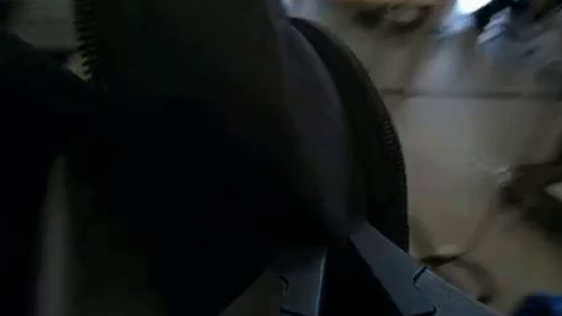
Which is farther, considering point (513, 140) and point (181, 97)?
point (513, 140)

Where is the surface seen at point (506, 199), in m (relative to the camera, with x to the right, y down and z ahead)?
(1.152, 0.209, 2.049)

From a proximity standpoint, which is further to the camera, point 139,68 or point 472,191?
point 472,191

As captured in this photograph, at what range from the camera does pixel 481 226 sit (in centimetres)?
188.7

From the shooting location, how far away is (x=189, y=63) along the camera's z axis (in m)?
0.10

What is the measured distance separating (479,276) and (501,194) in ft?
1.98

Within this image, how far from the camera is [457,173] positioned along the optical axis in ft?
7.13

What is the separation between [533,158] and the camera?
2334 millimetres

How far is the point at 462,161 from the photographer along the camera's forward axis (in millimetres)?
2255

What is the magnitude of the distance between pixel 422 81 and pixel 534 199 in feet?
3.77

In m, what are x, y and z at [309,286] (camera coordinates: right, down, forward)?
(0.005, 0.021, 0.066)

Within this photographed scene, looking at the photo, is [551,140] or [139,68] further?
[551,140]

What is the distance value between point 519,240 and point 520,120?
44.59 inches

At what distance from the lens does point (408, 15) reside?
2974 millimetres

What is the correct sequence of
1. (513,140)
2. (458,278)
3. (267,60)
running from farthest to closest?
(513,140)
(458,278)
(267,60)

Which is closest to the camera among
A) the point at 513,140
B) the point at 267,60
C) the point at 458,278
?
the point at 267,60

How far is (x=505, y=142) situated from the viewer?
7.989ft

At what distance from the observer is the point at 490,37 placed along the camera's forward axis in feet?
10.44

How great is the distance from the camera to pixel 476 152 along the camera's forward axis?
232.9 cm

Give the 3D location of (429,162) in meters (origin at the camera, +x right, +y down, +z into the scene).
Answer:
(0.818, 0.024, 2.230)

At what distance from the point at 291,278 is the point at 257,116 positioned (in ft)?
0.14

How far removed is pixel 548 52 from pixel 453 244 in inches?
79.78

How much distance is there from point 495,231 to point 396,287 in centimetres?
208.3
